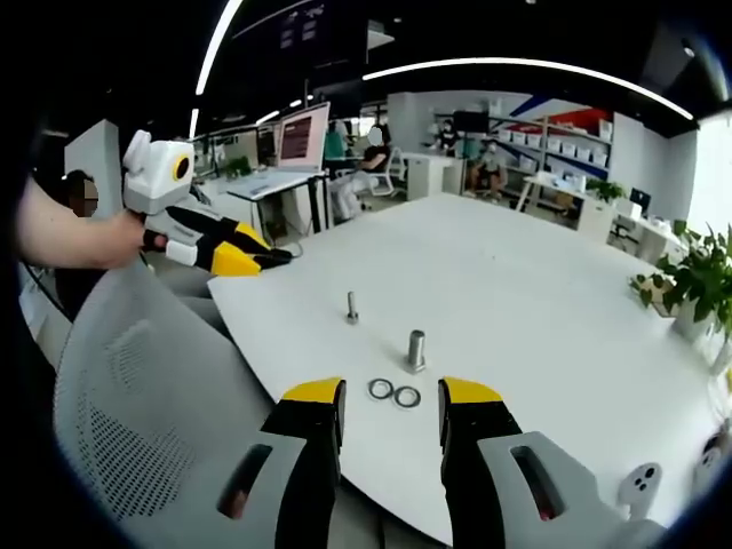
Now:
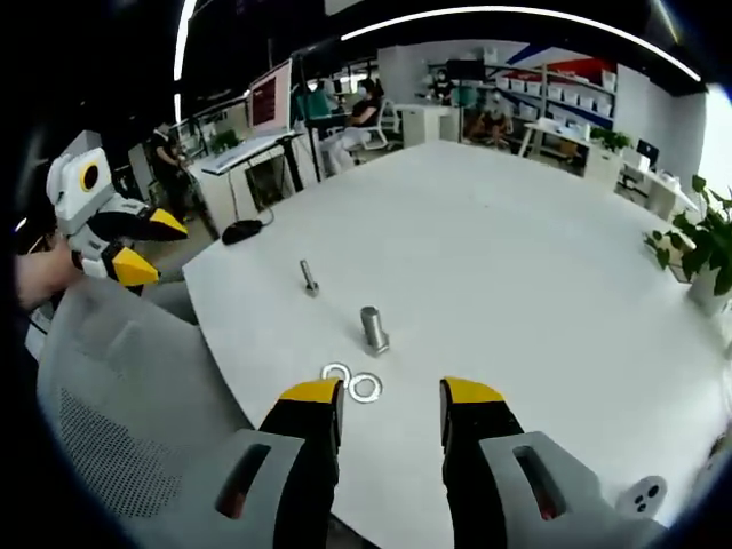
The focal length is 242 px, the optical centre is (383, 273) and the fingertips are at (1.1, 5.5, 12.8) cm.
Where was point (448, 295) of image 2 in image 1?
[468, 328]
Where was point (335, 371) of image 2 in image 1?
[379, 385]
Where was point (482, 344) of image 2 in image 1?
[496, 367]
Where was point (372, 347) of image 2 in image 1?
[411, 365]
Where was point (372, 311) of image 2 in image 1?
[419, 334]
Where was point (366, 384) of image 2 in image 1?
[406, 395]
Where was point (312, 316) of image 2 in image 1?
[353, 340]
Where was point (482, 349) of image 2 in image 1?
[497, 370]
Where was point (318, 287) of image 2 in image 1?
[358, 316]
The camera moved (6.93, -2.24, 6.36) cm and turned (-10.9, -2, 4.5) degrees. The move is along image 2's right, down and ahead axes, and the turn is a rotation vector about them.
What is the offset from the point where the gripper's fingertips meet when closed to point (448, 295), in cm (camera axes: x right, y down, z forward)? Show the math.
In image 1: (468, 328)
Lens distortion: too large to triangulate
Depth by eye ~ 32.2 cm
Right of the camera ~ 8.9 cm
Down from the camera ~ 3.0 cm
Offset = (right, down, depth) - fingertips = (8.9, 3.0, 32.2) - (1.1, 5.5, 12.8) = (7.8, -2.5, 19.4) cm
Is that point where the fingertips would close? no
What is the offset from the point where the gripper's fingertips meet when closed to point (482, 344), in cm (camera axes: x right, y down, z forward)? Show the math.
In image 1: (496, 367)
Lens distortion: too large to triangulate
Depth by eye ~ 26.0 cm
Right of the camera ~ 11.6 cm
Down from the camera ~ 8.4 cm
Offset = (right, down, depth) - fingertips = (11.6, 8.4, 26.0) - (1.1, 5.5, 12.8) = (10.5, 2.9, 13.2) cm
Is that point where the fingertips would close? no
